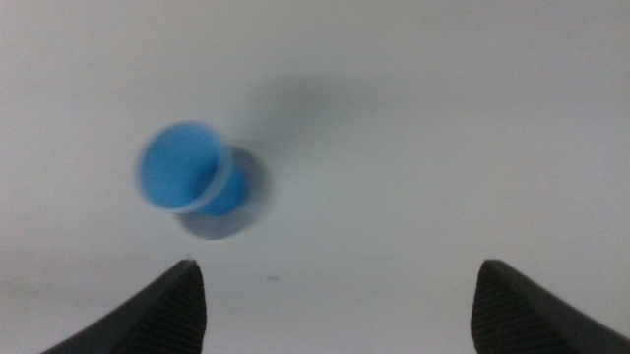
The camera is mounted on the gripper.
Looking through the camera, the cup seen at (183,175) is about 14.4 inches away.
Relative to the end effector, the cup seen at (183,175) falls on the left.
